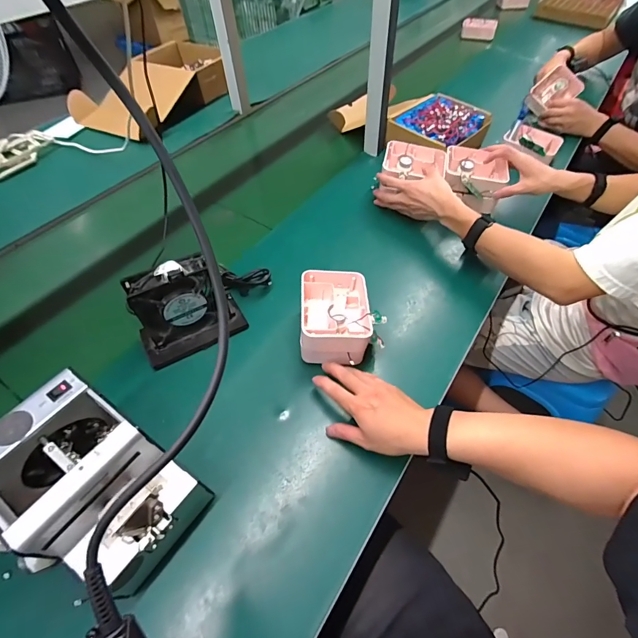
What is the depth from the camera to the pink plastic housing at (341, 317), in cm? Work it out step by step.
Opposite edges: (338, 271), (338, 364)
True span across the view ≈ 14.3 cm
Apparent span = 364 - 271 = 93 px
Focal length ≈ 370 px
Depth = focal length * true span / apparent span = 370 * 14.3 / 93 = 56.9 cm
